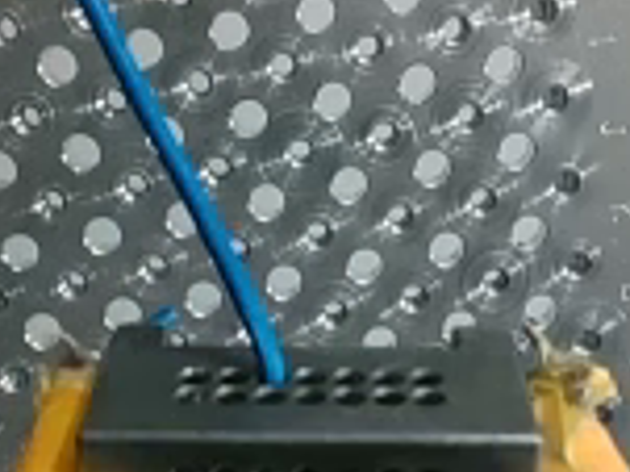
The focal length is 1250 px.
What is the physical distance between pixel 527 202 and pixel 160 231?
9.5 centimetres

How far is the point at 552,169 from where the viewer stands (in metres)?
0.325

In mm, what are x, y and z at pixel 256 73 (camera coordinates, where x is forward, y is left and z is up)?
(319, 15, 40)

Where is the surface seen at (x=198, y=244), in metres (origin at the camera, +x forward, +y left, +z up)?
(0.309, 0.029, -0.002)

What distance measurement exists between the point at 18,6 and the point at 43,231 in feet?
0.174

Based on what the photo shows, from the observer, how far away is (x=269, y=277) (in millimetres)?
327

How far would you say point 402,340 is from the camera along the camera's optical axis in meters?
0.334

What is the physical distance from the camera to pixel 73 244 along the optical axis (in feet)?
1.018

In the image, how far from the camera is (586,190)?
0.326 m

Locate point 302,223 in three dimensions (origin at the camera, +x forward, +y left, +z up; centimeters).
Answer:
(32.7, 0.3, 0.3)

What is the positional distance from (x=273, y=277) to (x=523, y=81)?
0.080 meters

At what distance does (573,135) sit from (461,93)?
31 mm

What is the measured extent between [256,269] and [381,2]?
0.074m

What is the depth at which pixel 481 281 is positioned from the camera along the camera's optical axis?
331mm

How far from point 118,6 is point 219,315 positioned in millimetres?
79

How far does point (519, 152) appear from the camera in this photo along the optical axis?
0.324m

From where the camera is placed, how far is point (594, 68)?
1.049ft

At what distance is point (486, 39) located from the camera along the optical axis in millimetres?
318
